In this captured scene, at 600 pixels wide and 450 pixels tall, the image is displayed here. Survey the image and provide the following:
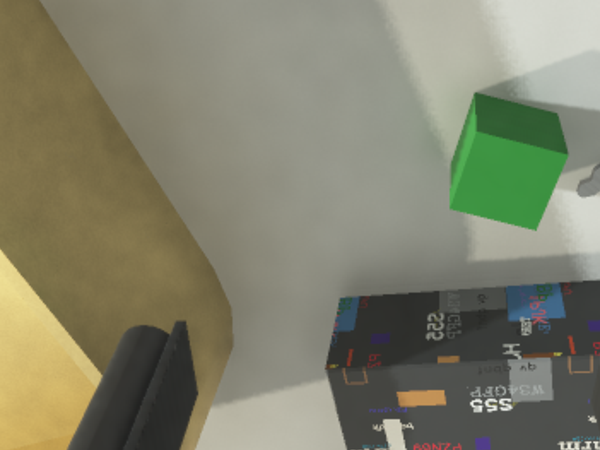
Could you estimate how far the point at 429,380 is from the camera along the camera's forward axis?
22.1cm

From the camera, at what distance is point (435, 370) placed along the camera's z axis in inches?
8.59

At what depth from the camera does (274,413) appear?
29.3 centimetres

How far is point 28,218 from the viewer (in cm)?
18.7

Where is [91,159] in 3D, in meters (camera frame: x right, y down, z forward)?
(-0.058, -0.018, 0.214)

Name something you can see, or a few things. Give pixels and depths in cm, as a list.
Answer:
- box (517, 416): 22.3 cm
- block (506, 161): 18.7 cm

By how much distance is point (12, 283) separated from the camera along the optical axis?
18.1 cm

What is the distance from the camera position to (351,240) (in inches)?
9.47

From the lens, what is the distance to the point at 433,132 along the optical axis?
21.3 cm

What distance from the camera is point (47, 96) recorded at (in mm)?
205
